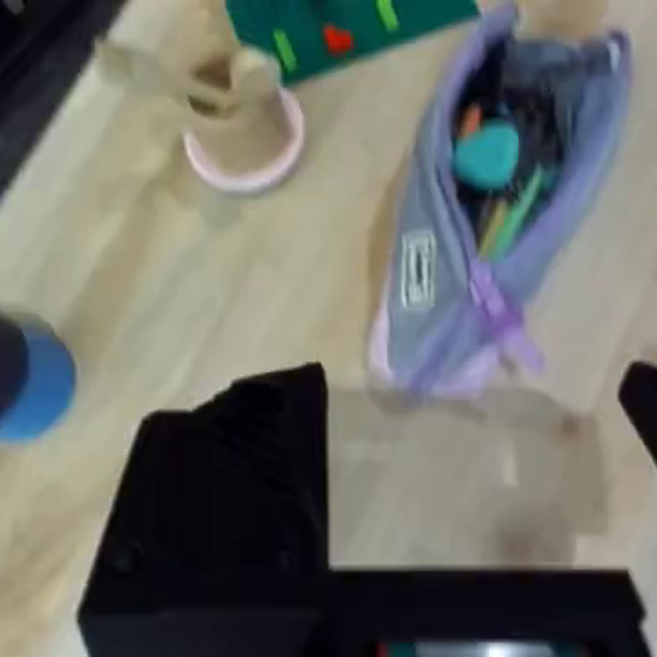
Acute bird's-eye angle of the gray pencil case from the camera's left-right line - 72 deg
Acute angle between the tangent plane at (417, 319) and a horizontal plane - 56 deg
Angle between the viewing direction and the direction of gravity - 15 deg
